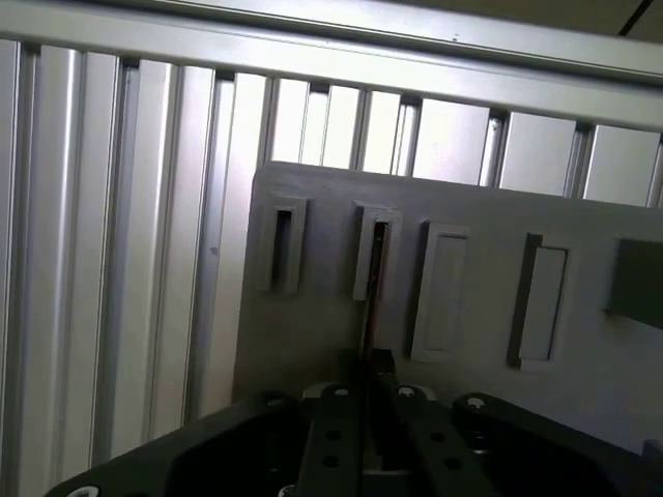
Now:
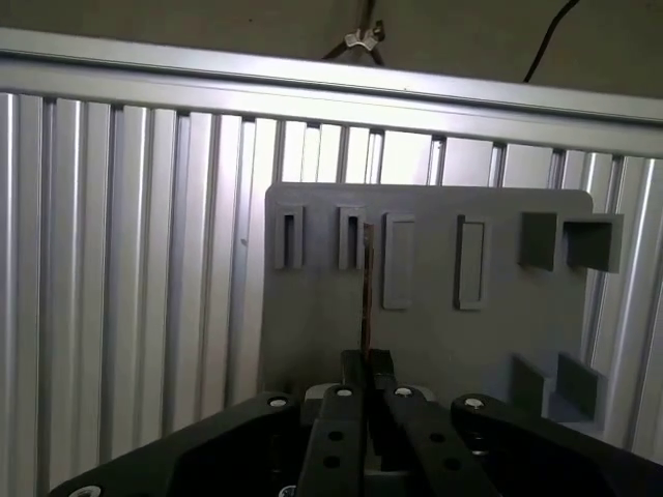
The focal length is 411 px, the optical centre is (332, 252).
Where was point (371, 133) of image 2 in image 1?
[402, 101]
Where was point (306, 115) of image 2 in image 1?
[310, 72]
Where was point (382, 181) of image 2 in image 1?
[417, 172]
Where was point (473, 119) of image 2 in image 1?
[551, 88]
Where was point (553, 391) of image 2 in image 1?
hidden
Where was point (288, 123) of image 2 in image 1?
[283, 82]
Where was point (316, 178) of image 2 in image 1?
[321, 162]
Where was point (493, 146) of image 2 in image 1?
[575, 128]
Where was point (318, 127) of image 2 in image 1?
[327, 90]
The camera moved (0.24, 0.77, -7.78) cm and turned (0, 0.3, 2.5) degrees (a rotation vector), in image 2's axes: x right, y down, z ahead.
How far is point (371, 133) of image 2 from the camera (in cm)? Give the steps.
Same point in image 1: (402, 101)
Lens distortion: small
With the camera's turn undone = (402, 101) rotated by (0, -0.3, -2.5) degrees = (393, 98)
Disparity in y = 98 - 133 = -35 px
Pixels from centre = 98 - 252 = -154 px
Depth = (focal length * move down - pixels from centre * move ahead) / disparity = (411 * 0.77 - (-154) * (-7.78)) / (-35) = (316.47 - 1198.12) / (-35) = -881.65 / (-35) = 25.2 cm
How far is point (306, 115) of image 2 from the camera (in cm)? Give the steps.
Same point in image 1: (310, 72)
Lens distortion: small
With the camera's turn undone = (310, 72) rotated by (0, -0.3, -2.5) degrees = (300, 73)
Disparity in y = 73 - 115 = -42 px
Pixels from centre = 73 - 252 = -179 px
Depth = (focal length * move down - pixels from centre * move ahead) / disparity = (411 * 0.77 - (-179) * (-7.78)) / (-42) = (316.47 - 1392.62) / (-42) = -1076.15 / (-42) = 25.6 cm
